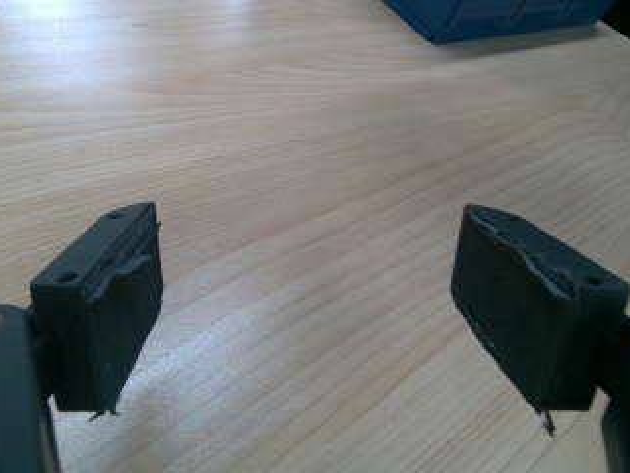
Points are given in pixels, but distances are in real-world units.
The distance separating pixel 353,79 and pixel 91,292 is roughly 234 millimetres.
The real-world distance between pixel 512,432 and pixel 191,103 is approximately 200 millimetres.
Looking through the camera, pixel 191,103 is about 214 millimetres away.
distance from pixel 335,26 to pixel 213,414 is roughly 271 millimetres
Relative to the camera, pixel 91,292 sits at a depth of 69 millimetres.
Along the camera's viewing axis, pixel 353,79 is 269 millimetres out.
